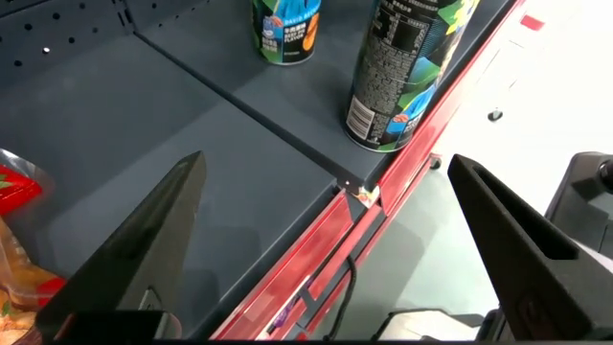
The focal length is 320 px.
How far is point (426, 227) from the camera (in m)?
1.260
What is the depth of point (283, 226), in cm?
23.7
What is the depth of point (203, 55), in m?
0.338
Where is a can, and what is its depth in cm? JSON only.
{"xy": [414, 34], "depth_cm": 19.8}
